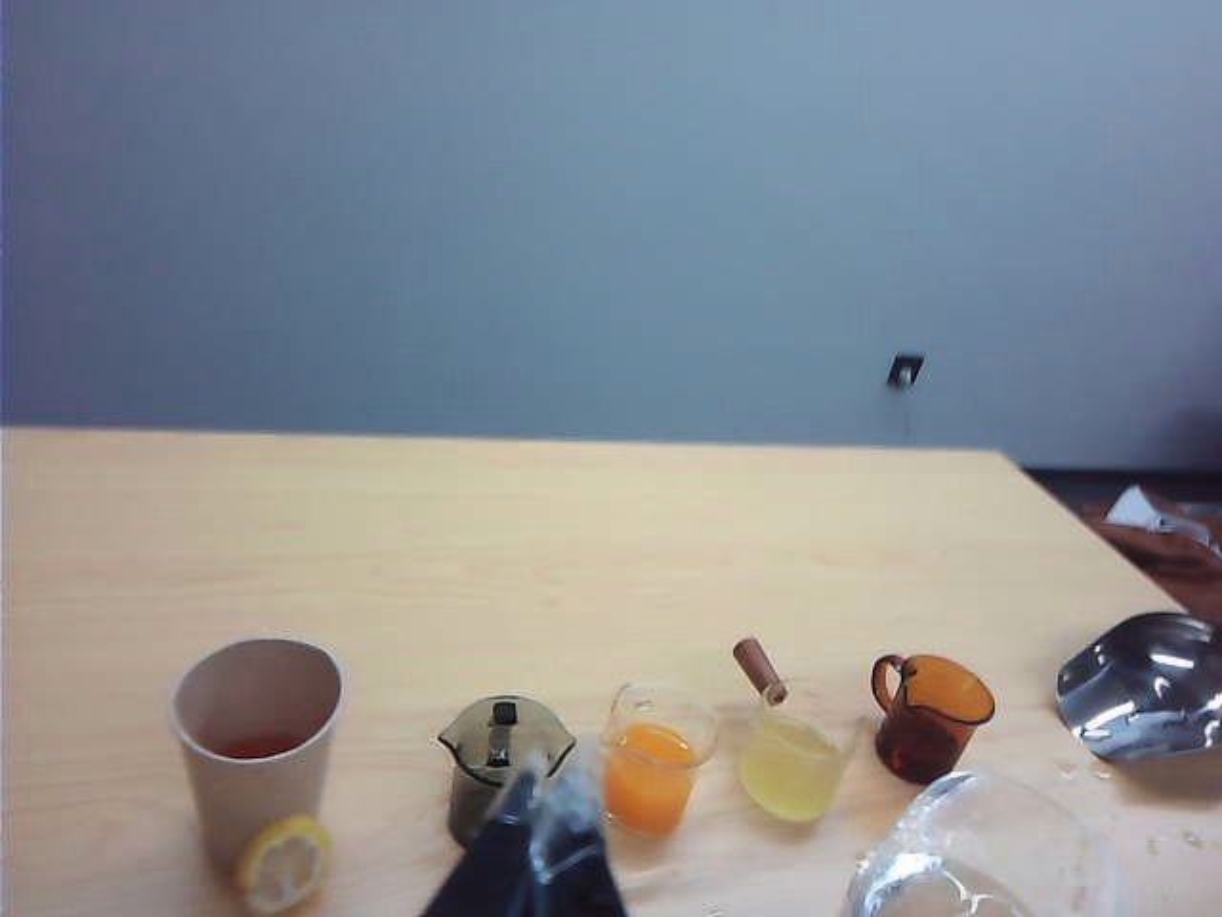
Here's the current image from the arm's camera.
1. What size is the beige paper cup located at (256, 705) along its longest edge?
Approximately 83 mm.
